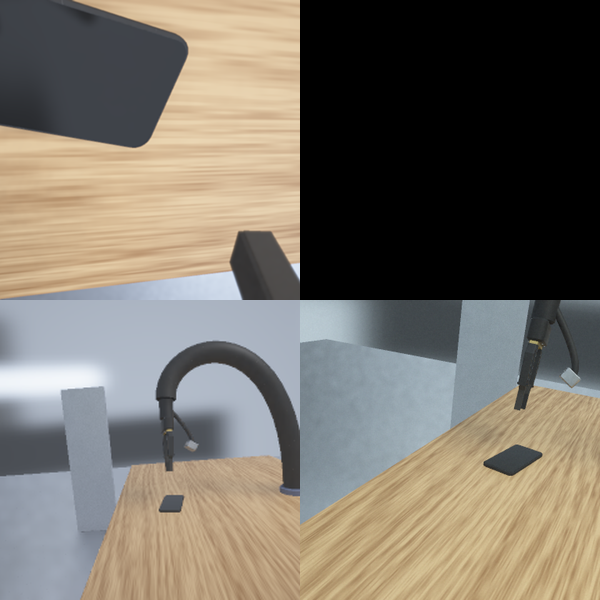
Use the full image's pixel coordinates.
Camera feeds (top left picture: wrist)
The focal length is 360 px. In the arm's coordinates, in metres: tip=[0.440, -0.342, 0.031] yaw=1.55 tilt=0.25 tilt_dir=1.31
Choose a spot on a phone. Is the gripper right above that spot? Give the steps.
Phone: at (25, 65)
Going straight down, the gripper lands at: (60, 78)
Error right in the picture ≈ -0.016 m
Error up in the picture ≈ 0.008 m
Picture right, in the arm's axes = (cos(yaw), sin(yaw)) = (cos(1.55), sin(1.55)) = (0.021, 1.000)
Picture up, in the arm's axes = (-sin(yaw), cos(yaw)) = (-1.000, 0.021)
Move = error right · picture right + error up · picture up = -0.016 · (0.021, 1.000) + 0.008 · (-1.000, 0.021) = (-0.008, -0.016) m
Target = tip + move = (0.440, -0.342) + (-0.008, -0.016) = (0.432, -0.358) m
Distance to move = √((-0.008)² + (-0.016)²) = 0.018 m
Lined up (within 0.02 m)? 0.018 < 0.02, so yes
